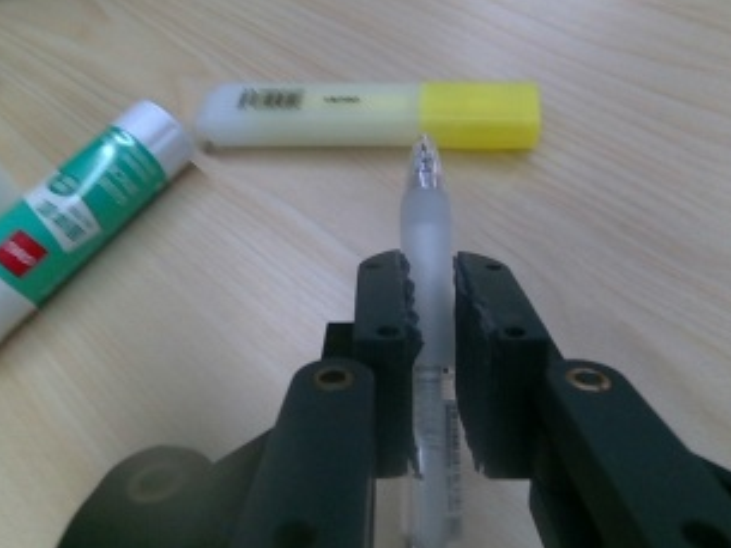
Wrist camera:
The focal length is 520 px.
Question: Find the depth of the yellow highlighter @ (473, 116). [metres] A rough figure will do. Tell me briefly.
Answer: The camera sees the yellow highlighter @ (473, 116) at a depth of 0.17 m.

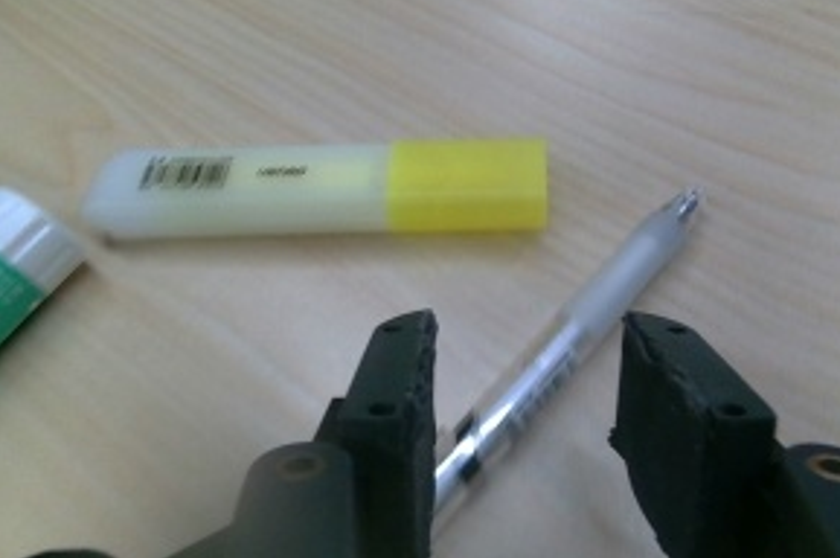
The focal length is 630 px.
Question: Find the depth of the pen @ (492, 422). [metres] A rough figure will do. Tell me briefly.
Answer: The camera sees the pen @ (492, 422) at a depth of 0.13 m.

